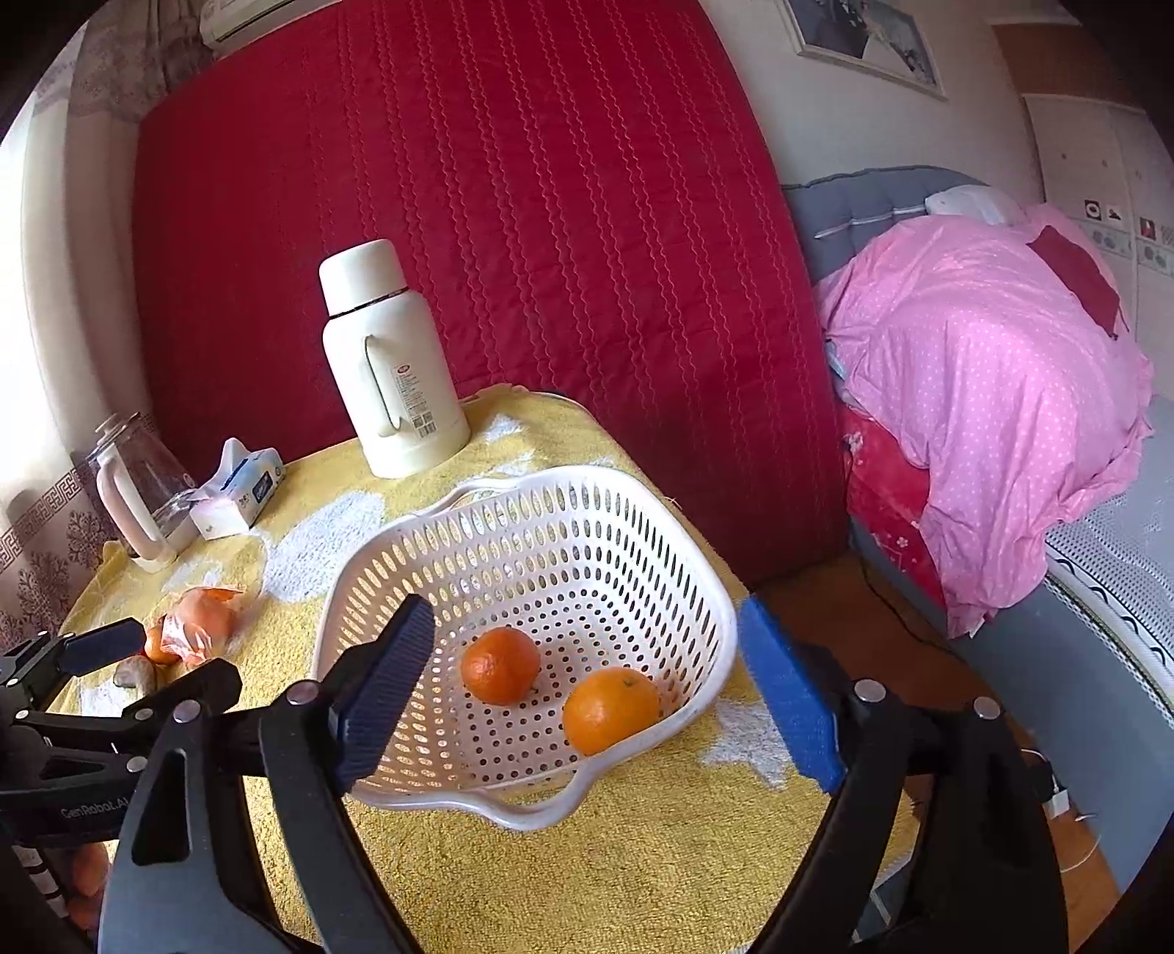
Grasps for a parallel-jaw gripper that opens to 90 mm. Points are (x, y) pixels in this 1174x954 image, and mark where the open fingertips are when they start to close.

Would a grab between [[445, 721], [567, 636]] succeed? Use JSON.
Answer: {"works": true}

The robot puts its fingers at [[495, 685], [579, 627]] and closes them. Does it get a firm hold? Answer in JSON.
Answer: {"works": false, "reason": "finger_hits_object"}

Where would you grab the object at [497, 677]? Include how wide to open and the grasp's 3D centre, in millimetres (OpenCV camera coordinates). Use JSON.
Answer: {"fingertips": [[452, 675], [575, 682]], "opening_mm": 67, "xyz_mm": [-35, 99, 209]}

